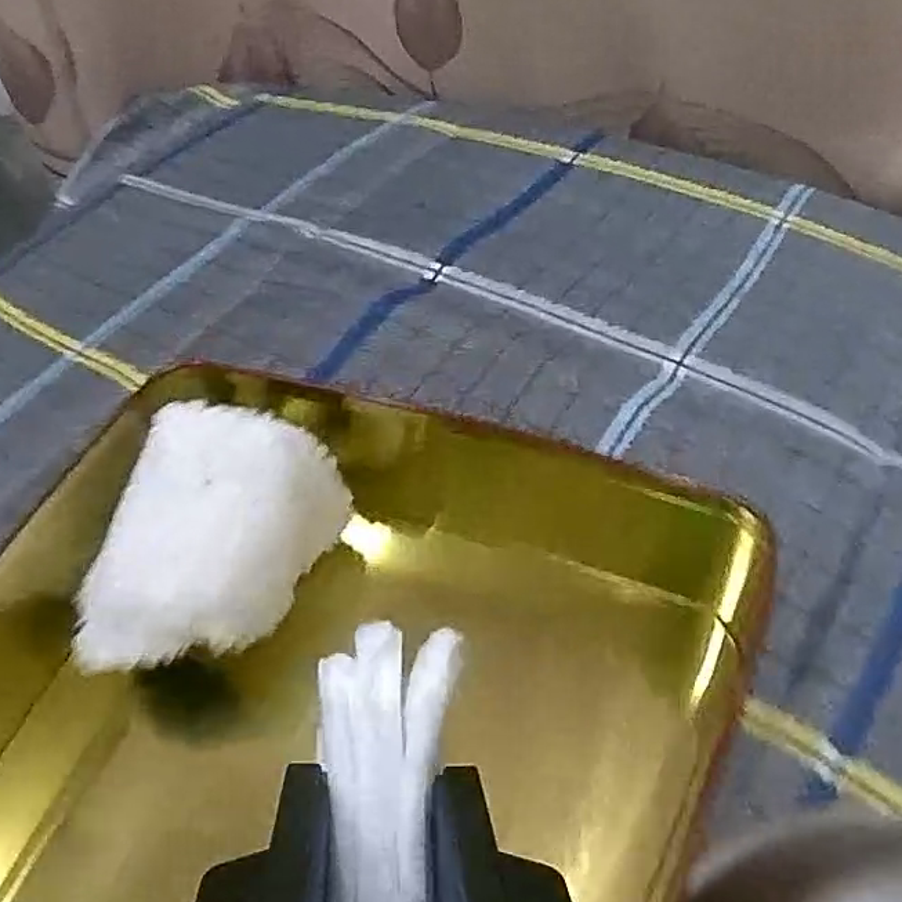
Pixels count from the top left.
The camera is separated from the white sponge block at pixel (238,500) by 204 millimetres.
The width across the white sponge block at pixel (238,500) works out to 50 millimetres.
